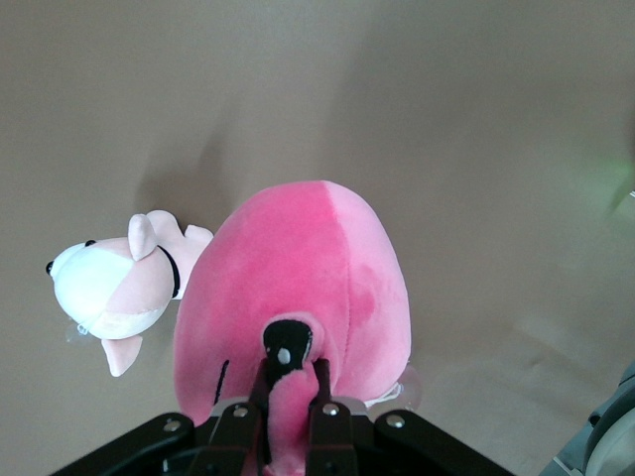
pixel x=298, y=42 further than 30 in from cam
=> No.
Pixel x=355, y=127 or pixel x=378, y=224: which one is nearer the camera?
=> I'd say pixel x=378, y=224.
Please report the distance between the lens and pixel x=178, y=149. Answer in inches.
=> Depth: 18.9 in.
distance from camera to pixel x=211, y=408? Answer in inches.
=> The camera is 6.3 in from pixel x=211, y=408.
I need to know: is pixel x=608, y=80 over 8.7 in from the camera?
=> Yes.
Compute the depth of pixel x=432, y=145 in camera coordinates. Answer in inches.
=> Pixel x=432, y=145 sits about 19.5 in away.
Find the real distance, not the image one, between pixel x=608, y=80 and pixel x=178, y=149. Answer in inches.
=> Around 21.7 in.
